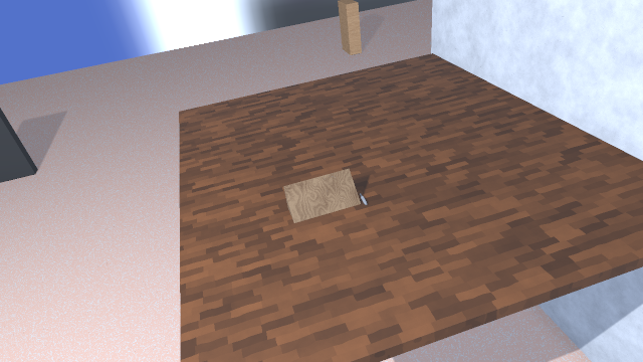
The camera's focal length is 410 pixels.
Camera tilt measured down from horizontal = 34°
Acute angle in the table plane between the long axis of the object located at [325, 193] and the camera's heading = 78°
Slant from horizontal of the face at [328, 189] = 44°
